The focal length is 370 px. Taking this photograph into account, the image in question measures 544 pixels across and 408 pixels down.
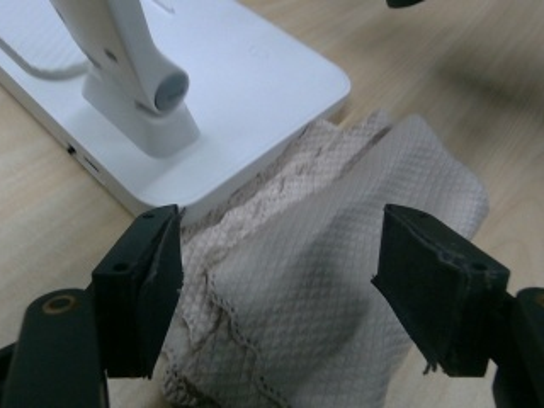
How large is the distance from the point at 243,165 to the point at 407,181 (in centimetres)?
5.9

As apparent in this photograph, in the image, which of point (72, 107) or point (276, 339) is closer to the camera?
point (276, 339)

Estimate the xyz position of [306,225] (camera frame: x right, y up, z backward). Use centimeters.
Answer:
(1.1, -0.7, -12.3)

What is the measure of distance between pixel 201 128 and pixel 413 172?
83 mm

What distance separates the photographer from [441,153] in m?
0.156

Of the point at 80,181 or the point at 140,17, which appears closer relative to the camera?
the point at 140,17

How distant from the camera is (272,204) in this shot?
0.476ft

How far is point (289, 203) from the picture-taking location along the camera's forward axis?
0.145 meters

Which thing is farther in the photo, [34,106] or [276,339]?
[34,106]

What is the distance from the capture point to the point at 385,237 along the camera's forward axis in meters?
0.096

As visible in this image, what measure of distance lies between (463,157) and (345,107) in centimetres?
6.1

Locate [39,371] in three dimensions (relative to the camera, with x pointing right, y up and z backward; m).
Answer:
(-0.032, -0.023, -0.049)

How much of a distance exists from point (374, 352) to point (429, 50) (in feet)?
0.654

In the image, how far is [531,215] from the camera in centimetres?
17.1

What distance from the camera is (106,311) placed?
0.065m

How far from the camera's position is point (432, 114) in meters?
0.199

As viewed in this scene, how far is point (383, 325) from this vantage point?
0.109m

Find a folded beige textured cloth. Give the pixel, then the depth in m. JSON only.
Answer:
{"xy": [317, 255], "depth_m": 0.119}
